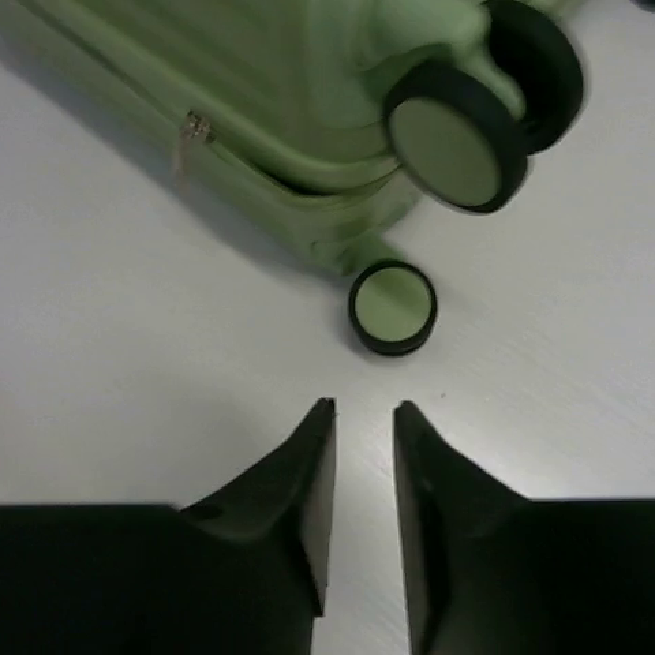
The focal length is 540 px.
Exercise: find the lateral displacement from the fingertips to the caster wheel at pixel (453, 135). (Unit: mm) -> 29 millimetres right
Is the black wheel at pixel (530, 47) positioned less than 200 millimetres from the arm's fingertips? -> yes
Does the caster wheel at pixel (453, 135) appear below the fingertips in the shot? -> no
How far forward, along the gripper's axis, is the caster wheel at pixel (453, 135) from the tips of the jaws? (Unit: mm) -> around 80 millimetres
